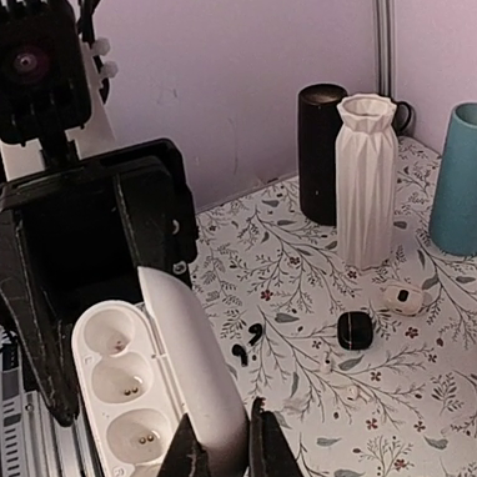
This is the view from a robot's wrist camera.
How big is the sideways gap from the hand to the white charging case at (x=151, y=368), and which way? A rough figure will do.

left: 0.02 metres

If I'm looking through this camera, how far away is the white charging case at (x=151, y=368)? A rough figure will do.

about 0.10 metres

